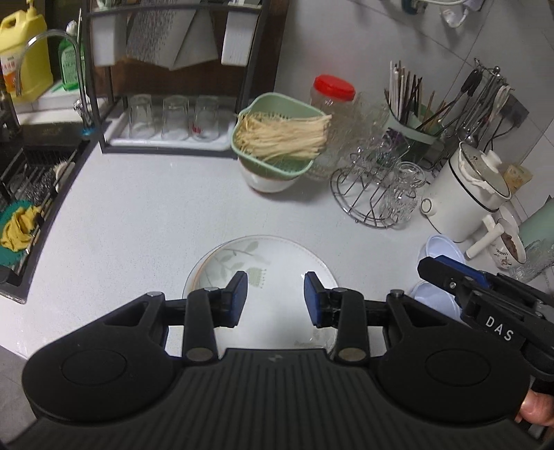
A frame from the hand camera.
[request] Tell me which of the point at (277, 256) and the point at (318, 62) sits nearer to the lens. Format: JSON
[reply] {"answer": "point at (277, 256)"}
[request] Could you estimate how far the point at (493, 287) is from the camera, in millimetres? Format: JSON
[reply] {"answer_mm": 152}
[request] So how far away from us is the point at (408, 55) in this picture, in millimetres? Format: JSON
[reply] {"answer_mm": 467}
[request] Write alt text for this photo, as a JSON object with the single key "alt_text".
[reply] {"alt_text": "A white kitchen counter seen from above, with dishes and cookware around it and black gripper fingers in the foreground."}
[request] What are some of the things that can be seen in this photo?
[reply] There are clear glasses, a green colander, a red-lidded jar, a wire rack, a white lidded pot, a container of utensils and a round white item on the counter.
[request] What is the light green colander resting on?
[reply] The light green colander is resting on a white bowl.
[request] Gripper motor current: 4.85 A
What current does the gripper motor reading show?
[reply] The gripper motor current reads 4.85 A.
